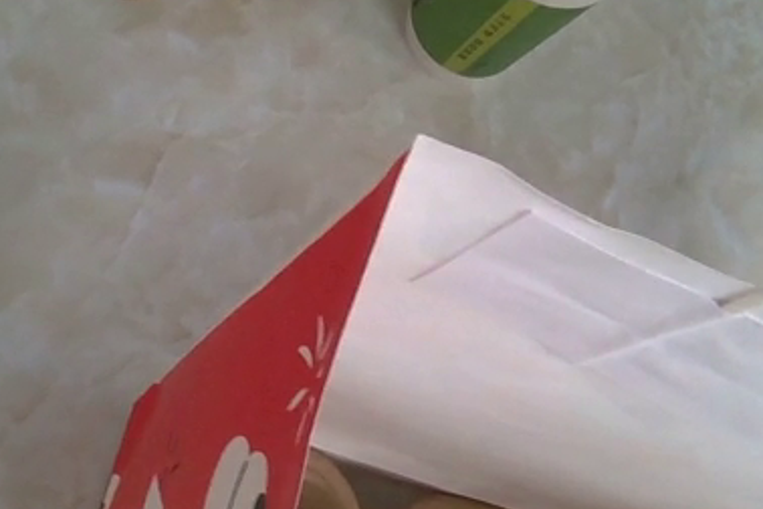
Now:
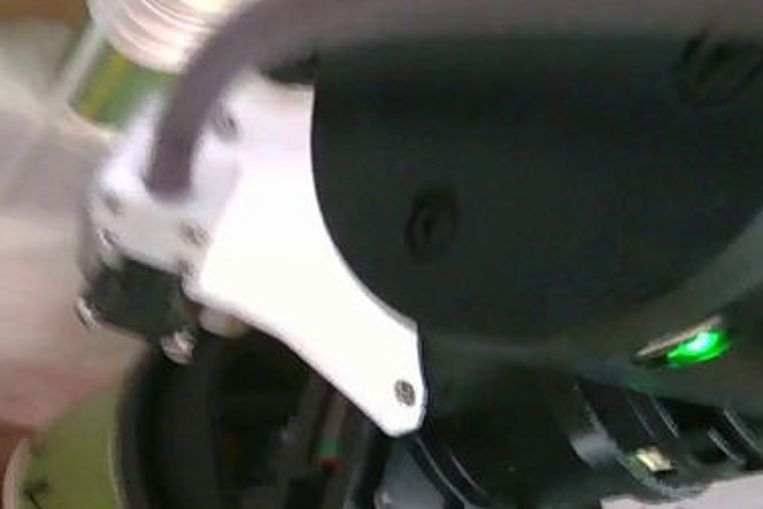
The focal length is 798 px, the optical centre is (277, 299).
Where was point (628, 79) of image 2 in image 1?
moved
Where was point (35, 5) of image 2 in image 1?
out of view
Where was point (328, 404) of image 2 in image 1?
out of view
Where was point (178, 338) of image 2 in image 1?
out of view
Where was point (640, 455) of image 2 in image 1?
out of view
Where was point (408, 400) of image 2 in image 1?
out of view
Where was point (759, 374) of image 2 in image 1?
out of view
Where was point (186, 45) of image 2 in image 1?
out of view
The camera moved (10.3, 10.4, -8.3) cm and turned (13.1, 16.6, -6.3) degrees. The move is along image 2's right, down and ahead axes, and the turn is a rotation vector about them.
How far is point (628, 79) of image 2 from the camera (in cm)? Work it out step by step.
In image 1: it moved, so can't triangulate
Depth by eye ≈ 6.3 cm
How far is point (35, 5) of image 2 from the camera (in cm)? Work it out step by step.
In image 1: out of view, so can't triangulate
Depth by eye ≈ 54.3 cm
